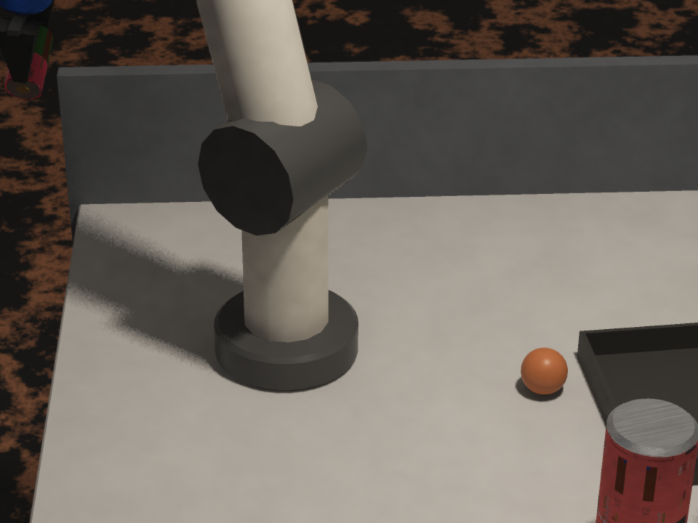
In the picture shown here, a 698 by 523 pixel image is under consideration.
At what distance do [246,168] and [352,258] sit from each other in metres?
0.30

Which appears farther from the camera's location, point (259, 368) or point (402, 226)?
point (402, 226)

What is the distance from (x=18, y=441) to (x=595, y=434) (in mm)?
1398

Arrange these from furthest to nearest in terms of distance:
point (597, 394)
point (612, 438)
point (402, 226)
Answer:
point (402, 226)
point (597, 394)
point (612, 438)

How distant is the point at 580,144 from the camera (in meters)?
1.72

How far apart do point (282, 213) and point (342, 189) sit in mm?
377

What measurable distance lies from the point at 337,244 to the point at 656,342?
0.34 m

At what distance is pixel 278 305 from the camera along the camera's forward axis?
4.719 ft

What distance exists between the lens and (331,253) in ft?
5.40

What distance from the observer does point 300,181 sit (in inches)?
53.12

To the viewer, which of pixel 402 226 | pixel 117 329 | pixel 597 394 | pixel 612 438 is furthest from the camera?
pixel 402 226

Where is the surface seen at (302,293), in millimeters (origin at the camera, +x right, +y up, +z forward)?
(-39, -27, 1435)

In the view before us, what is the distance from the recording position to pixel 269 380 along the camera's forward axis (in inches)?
57.02

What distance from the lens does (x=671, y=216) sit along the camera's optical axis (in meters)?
1.71

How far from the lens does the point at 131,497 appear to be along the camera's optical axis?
133.7 cm

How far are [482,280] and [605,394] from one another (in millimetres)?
229

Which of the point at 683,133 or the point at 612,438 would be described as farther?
the point at 683,133

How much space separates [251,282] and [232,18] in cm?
23.7

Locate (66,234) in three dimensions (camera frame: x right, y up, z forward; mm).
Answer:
(-515, 48, 3124)

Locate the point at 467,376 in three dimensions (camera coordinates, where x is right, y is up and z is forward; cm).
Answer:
(10.2, -9.9, 147.6)

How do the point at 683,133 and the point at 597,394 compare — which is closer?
the point at 597,394

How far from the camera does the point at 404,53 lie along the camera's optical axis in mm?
3792

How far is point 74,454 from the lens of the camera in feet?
4.54
